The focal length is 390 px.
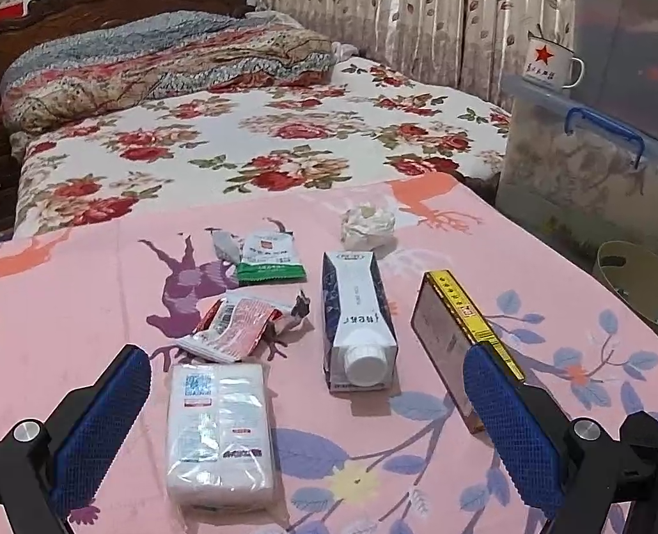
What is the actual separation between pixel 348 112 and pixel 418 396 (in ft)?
3.474

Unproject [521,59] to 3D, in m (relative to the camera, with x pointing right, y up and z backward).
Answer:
(0.693, 0.718, -1.125)

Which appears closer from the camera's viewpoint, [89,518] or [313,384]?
[89,518]

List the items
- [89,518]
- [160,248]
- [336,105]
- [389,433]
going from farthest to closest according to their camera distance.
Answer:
[336,105], [160,248], [389,433], [89,518]

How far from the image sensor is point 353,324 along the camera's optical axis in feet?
0.904

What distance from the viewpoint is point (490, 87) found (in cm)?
128.5

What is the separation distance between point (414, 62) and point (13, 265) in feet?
5.385

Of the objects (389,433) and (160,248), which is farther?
(160,248)

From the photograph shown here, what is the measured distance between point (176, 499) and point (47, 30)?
2258mm

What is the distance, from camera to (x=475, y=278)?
419mm

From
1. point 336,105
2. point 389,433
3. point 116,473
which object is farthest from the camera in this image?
point 336,105

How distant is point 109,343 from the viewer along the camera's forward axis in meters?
0.293

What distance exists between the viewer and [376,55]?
163.6 cm

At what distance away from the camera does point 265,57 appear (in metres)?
1.415

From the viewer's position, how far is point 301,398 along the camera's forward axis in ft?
0.905

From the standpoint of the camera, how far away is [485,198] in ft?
2.652

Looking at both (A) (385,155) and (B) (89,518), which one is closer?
(B) (89,518)

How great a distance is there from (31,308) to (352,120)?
0.989m

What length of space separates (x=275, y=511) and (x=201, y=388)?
0.302 feet

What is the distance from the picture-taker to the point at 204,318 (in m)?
0.324

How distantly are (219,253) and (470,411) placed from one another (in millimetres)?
295

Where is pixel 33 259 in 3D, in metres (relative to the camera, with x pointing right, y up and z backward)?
(-0.353, 0.004, -0.374)

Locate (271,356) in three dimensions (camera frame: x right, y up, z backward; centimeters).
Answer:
(-4.6, -7.2, -30.7)
